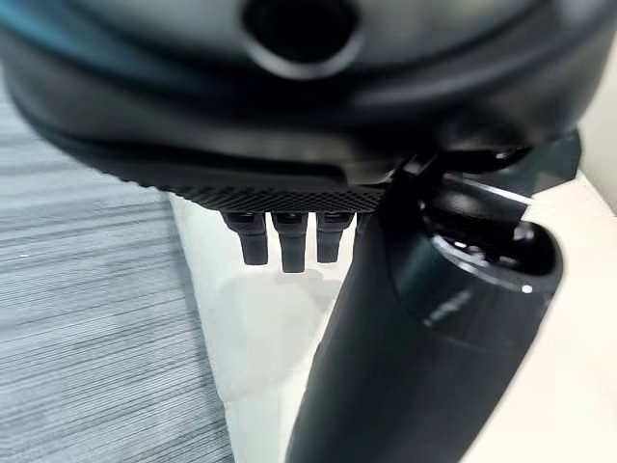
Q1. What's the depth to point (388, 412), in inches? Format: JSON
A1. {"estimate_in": 2.8}

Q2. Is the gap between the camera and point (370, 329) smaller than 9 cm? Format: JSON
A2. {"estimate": true}

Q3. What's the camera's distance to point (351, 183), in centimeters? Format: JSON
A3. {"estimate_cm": 7.1}

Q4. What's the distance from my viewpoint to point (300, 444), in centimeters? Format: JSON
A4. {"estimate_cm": 9.5}

